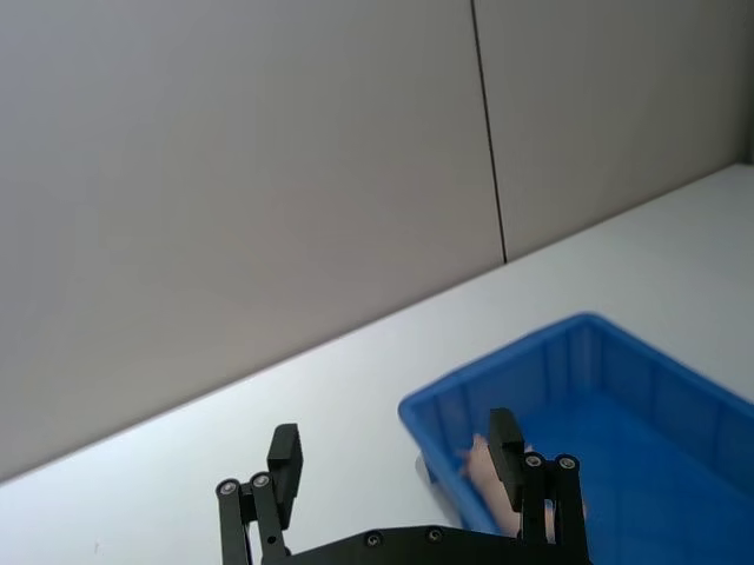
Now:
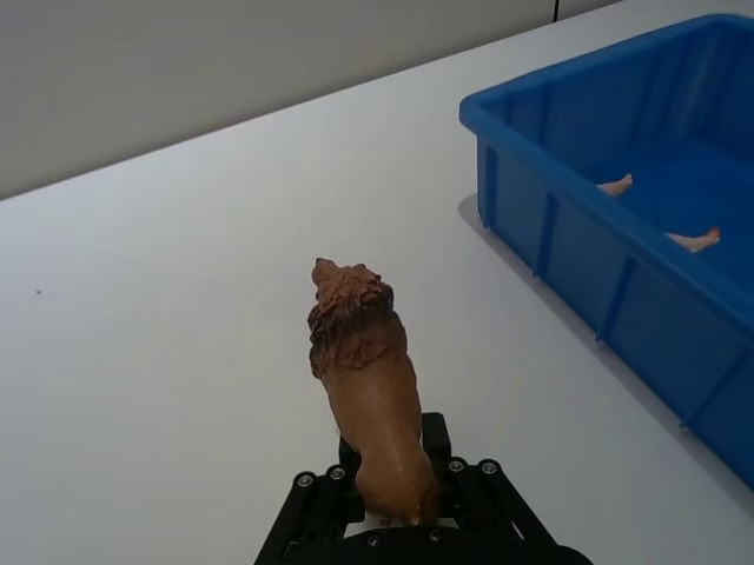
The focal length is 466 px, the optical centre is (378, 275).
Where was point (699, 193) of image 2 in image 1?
[595, 448]
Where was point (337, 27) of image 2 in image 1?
[333, 296]
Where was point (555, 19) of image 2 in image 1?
[505, 261]
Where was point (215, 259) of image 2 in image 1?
hidden
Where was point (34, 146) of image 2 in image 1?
[108, 408]
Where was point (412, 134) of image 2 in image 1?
[388, 387]
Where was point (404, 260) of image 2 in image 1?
[372, 514]
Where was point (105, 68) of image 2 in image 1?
[163, 350]
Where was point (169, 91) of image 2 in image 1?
[207, 357]
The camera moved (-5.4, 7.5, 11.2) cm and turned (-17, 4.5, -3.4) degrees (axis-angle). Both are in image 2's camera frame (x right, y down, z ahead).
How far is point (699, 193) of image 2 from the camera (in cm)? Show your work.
Match in image 1: (595, 448)
Lens distortion: small
Corrected for the turn = (595, 448) rotated by (17, -4.5, 3.4) degrees = (534, 310)
Disparity in x = 534 - 699 = -165 px
Pixels from centre = 534 - 378 = 156 px
Depth = (focal length * move right - pixels from centre * move ahead) / disparity = (466 * (-5.4) - 156 * 11.2) / (-165) = (-2516.4 - 1747.2) / (-165) = -4263.6 / (-165) = 25.8 cm
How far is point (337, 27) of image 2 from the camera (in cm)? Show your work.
Match in image 1: (333, 296)
Lens distortion: small
Corrected for the turn = (333, 296) rotated by (17, -4.5, 3.4) degrees = (296, 151)
Disparity in y = 151 - 27 = 124 px
Pixels from centre = 151 - 275 = -124 px
Depth = (focal length * move down - pixels from centre * move ahead) / disparity = (466 * 7.5 - (-124) * 11.2) / 124 = (3495 - (-1388.8)) / 124 = 4883.8 / 124 = 39.4 cm
